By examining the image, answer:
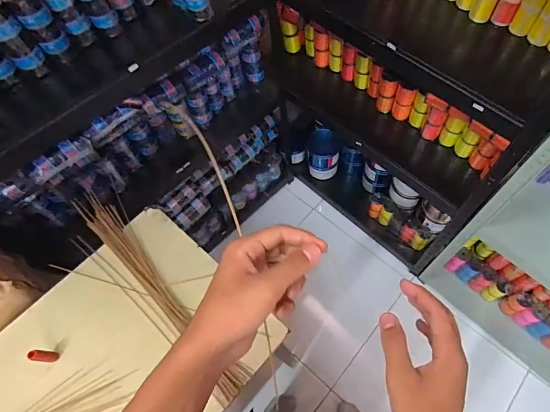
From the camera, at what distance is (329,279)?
1.54 m

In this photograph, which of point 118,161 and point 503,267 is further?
point 503,267

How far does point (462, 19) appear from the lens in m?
0.76

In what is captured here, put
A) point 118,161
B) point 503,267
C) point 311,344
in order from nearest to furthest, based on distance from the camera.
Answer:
point 118,161 < point 503,267 < point 311,344

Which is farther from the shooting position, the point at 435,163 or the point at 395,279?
the point at 395,279

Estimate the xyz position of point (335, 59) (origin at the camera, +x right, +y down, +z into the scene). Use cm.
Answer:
(19.7, -46.4, 113.1)

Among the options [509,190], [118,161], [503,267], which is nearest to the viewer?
[509,190]

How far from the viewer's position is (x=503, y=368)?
1199 mm

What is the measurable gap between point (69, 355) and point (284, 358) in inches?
30.17

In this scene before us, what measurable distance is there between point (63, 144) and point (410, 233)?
43.62 inches

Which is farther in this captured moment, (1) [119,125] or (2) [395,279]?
(2) [395,279]

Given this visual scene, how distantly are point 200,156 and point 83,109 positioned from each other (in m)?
0.44

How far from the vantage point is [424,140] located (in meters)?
1.02

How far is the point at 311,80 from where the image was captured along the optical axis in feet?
3.97

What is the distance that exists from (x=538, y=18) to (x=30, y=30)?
941mm

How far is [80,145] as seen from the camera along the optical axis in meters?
0.83

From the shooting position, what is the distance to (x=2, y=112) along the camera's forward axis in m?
0.75

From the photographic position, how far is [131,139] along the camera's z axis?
96.9 centimetres

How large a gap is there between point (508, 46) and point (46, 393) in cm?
110.6

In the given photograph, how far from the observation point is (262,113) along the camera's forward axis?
4.109ft

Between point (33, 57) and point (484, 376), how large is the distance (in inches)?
62.43

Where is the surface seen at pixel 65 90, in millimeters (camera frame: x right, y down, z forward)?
(-426, -238, 795)

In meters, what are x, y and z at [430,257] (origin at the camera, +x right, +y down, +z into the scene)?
(0.533, 0.179, 1.180)
